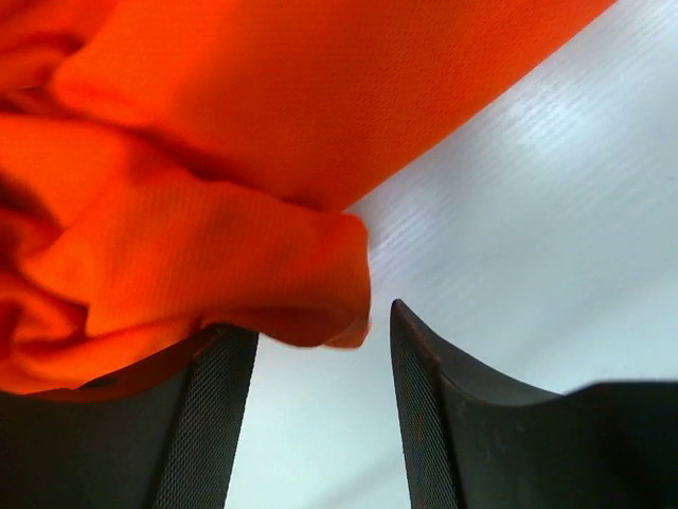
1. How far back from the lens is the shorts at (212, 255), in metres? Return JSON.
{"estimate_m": 0.117}
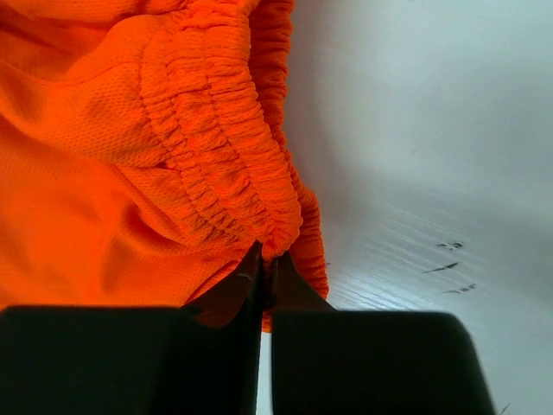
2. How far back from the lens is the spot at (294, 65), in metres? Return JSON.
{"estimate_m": 0.148}
